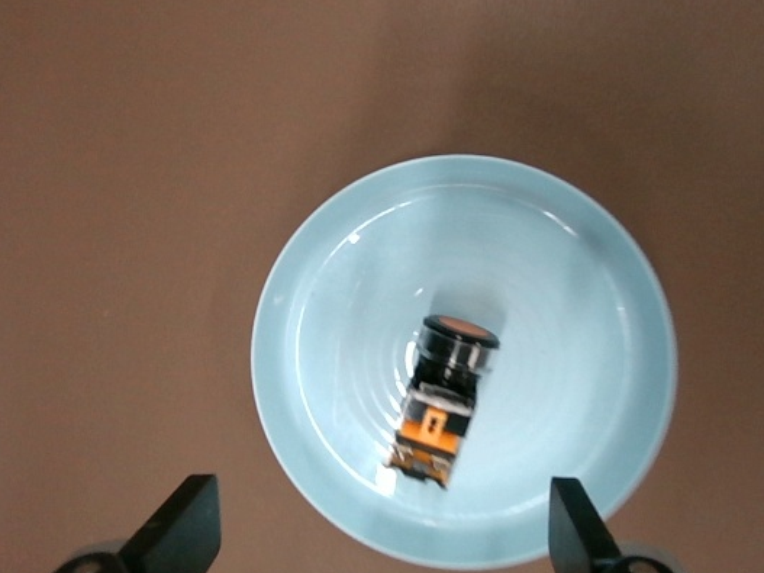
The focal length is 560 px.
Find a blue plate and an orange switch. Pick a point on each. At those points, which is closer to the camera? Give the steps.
Blue plate: pixel (322, 334), depth ~ 26.3 cm
Orange switch: pixel (445, 399), depth ~ 23.0 cm
Comparison: 23.0 < 26.3
Closer: orange switch
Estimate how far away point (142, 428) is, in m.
0.29
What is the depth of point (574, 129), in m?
0.25
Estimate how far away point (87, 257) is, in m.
0.28
